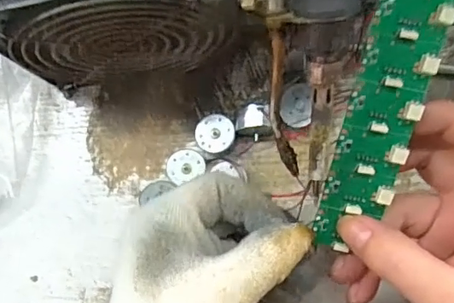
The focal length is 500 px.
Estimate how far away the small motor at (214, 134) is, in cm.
30.4
